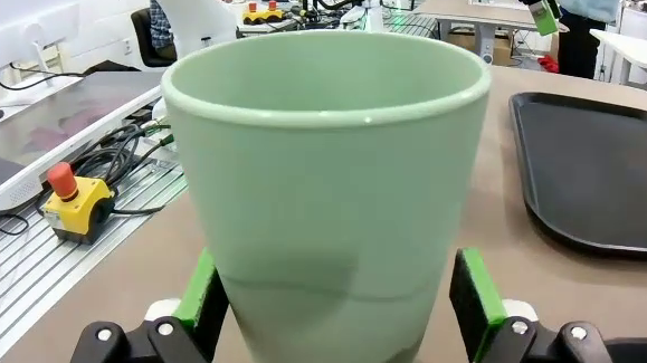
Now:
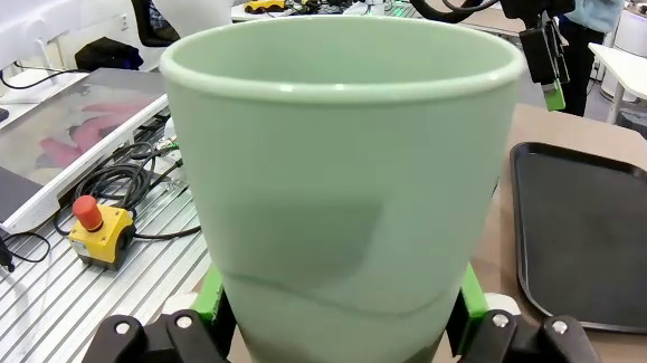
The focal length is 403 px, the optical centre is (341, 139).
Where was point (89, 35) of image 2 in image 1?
[93, 57]
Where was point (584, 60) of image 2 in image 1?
[587, 46]
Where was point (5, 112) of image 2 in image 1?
[0, 111]
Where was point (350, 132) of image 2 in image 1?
moved
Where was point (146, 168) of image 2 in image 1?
[129, 147]
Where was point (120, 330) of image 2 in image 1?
on the gripper
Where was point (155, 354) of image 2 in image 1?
on the gripper
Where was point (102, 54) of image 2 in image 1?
hidden
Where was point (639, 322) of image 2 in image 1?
out of view
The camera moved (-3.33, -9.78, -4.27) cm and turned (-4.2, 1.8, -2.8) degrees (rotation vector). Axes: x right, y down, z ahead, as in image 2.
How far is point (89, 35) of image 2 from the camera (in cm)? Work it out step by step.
Same point in image 1: (93, 57)
Lens distortion: too large to triangulate
Depth ≈ 234.0 cm
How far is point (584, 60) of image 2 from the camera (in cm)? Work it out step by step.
Same point in image 1: (587, 46)
Lens distortion: too large to triangulate
Depth ≈ 160.0 cm
